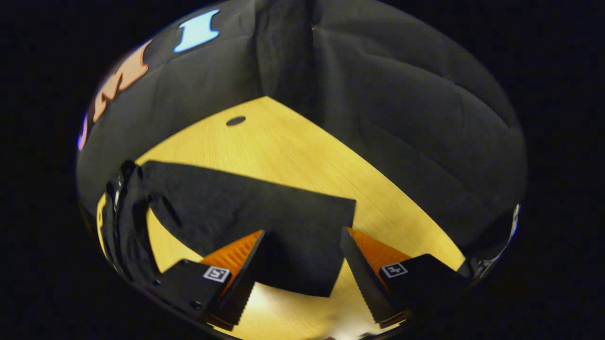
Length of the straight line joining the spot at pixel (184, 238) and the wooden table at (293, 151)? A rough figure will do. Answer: That's roughly 20 cm.
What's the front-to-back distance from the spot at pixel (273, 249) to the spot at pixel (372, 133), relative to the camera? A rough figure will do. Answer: Roughly 43 cm farther from the camera.
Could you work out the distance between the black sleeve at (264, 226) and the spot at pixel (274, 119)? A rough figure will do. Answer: The distance is about 26 cm.
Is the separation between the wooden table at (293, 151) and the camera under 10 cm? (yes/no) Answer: No.
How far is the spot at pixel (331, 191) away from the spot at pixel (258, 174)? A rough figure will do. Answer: Roughly 10 cm in a straight line.
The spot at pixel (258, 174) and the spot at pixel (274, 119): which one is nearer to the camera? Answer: Closer: the spot at pixel (258, 174)
